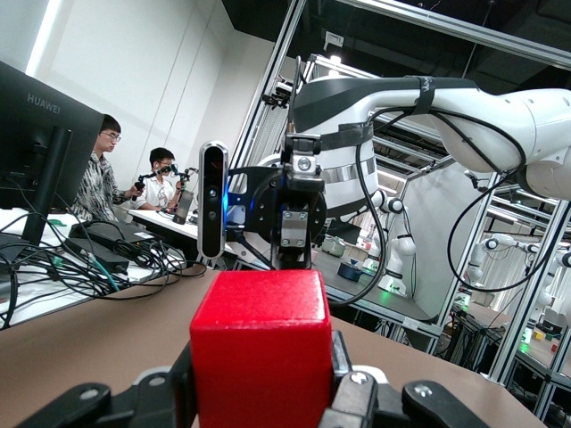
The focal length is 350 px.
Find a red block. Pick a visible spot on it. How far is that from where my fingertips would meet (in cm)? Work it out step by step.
Where the fingertips would meet: at (266, 348), depth ≈ 16.4 cm
Red block: at (260, 325), depth ≈ 12.3 cm
Forward = object depth − fingertip depth = 12.3 − 16.4 = -4.1 cm
Right of the fingertips ≈ 0.1 cm
Down from the fingertips ≈ -2.4 cm
Distance = √(forward² + right² + down²) = √((-4.1)² + 0.1² + (-2.4)²) = 4.8 cm
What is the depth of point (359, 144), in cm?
44.3
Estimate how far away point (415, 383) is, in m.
0.11
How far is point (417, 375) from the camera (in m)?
1.03
